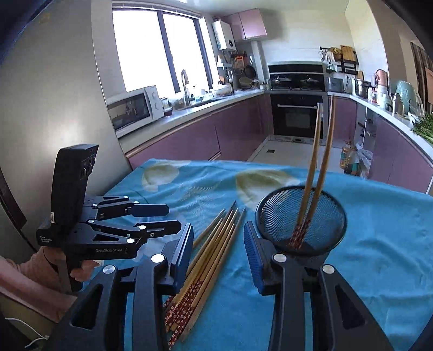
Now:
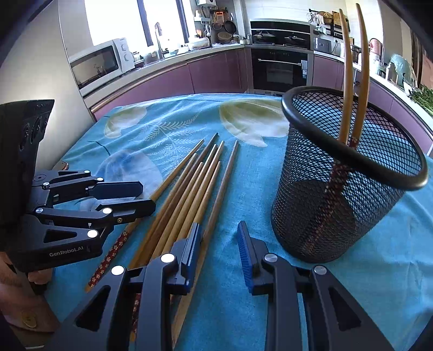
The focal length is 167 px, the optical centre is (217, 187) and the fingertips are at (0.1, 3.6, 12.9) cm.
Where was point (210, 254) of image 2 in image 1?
[219, 282]
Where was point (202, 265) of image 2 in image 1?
[212, 288]
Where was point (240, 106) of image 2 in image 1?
[251, 177]
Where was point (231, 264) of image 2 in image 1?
[234, 289]
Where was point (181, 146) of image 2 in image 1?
[206, 209]
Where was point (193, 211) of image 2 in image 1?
[213, 258]
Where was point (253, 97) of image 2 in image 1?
[262, 167]
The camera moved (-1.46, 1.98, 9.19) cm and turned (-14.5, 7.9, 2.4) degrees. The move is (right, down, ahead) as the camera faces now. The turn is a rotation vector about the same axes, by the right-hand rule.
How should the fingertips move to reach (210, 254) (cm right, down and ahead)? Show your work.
Same point in image 1: (219, 282)
Lens distortion: too large to triangulate
Estimated depth ≈ 12.0 cm
Right of the camera ≈ -0.5 cm
Down from the camera ≈ 5.2 cm
From the fingertips = (right, down, depth) − fingertips = (-0.5, 5.2, 12.0) − (0.1, 3.6, 12.9) = (-0.6, 1.6, -0.9) cm
Between the fingers? maybe
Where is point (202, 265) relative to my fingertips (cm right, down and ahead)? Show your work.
Same point in image 1: (212, 288)
Lens distortion: too large to triangulate
Estimated depth ≈ 11.5 cm
Right of the camera ≈ -1.1 cm
Down from the camera ≈ 5.9 cm
From the fingertips = (right, down, depth) − fingertips = (-1.1, 5.9, 11.5) − (0.1, 3.6, 12.9) = (-1.2, 2.3, -1.4) cm
Between the fingers? maybe
